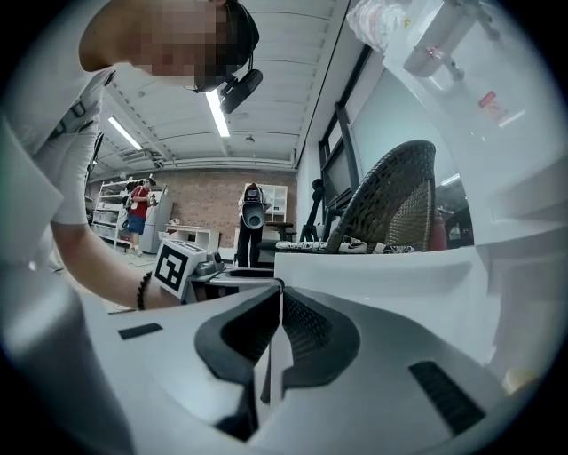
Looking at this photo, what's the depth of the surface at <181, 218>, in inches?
121.9
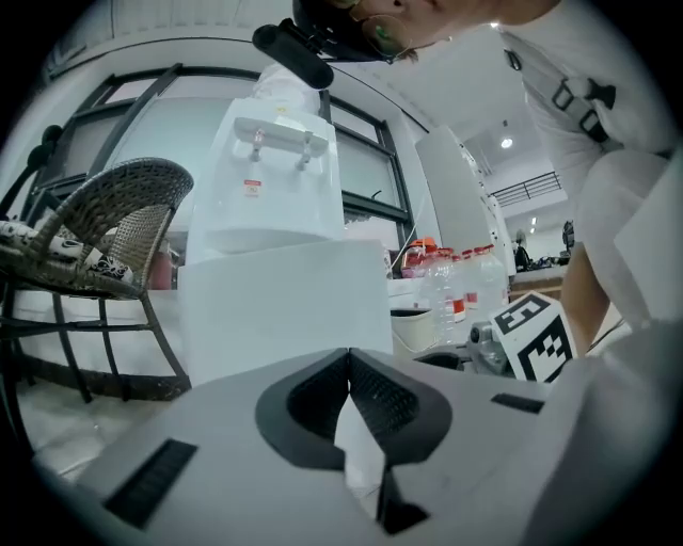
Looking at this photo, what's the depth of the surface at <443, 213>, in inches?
50.0
